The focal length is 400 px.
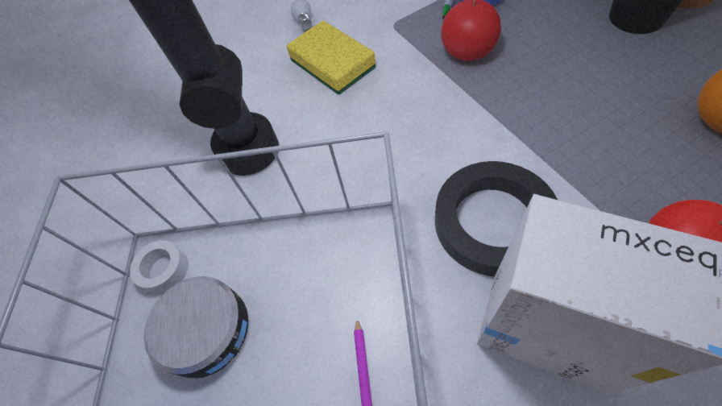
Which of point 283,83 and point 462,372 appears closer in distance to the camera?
point 462,372

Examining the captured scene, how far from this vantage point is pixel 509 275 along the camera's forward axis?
0.247m

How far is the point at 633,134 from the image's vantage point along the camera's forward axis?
43.6 cm

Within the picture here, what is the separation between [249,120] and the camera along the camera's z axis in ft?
1.423

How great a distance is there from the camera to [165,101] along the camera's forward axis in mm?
553

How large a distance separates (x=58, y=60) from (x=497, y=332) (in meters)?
0.732

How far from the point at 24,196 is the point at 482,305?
1.792ft

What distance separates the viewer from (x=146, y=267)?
41.6 cm

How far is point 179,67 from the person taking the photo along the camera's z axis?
352 mm

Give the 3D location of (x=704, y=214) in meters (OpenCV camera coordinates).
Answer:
(0.269, 0.009, 0.317)

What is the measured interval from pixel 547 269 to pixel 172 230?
375 millimetres

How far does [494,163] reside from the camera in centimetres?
41.1

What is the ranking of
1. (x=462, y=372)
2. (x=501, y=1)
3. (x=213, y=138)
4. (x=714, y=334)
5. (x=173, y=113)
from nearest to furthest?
(x=714, y=334) → (x=462, y=372) → (x=213, y=138) → (x=173, y=113) → (x=501, y=1)

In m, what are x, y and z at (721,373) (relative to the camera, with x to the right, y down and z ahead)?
(0.282, 0.133, 0.316)

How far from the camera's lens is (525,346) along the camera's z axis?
300mm

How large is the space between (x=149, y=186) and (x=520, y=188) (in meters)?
0.417

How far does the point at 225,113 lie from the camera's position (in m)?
0.389

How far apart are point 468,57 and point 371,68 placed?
4.82 inches

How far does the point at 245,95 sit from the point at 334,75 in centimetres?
12.8

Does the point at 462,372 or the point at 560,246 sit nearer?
the point at 560,246

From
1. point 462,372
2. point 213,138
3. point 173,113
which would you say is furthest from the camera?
point 173,113

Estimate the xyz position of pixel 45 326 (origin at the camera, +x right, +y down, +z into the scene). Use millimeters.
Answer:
(-315, 124, 404)

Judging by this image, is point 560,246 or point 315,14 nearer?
point 560,246
